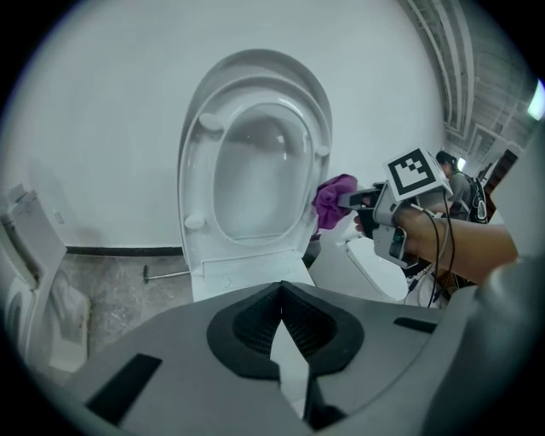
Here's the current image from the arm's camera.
**What's the z-distance of the spot at pixel x=191, y=214 from the camera, in cm?**
24.6

**camera to the spot at pixel x=249, y=143 longer than camera to the spot at pixel x=270, y=203?**
no

**What depth does the camera see the spot at pixel x=189, y=293 at, in cm?**
61.2

**Is the spot at pixel x=270, y=217 more than 20 cm from where the picture was taken?**
yes

**Depth-wise, how much farther is the spot at pixel x=271, y=192 than the spot at pixel x=230, y=301, in cm?**
29.7

**Can you estimate how far the spot at pixel x=230, y=301 is from the spot at pixel x=249, y=143, in cm?**
31.0

